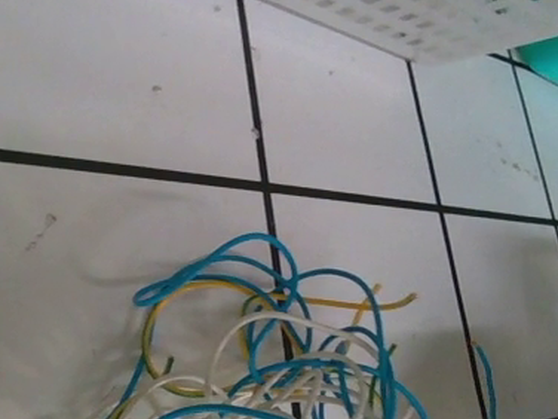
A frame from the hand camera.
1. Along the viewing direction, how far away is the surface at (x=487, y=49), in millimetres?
Around 275 mm.
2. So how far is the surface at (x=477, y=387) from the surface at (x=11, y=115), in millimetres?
Around 211 mm.
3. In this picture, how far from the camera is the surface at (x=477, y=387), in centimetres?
Around 25.3 cm.
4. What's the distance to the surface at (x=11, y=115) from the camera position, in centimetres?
Around 16.3 cm.
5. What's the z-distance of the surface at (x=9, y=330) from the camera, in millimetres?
Around 144 mm.
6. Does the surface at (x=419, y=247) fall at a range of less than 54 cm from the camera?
Yes.
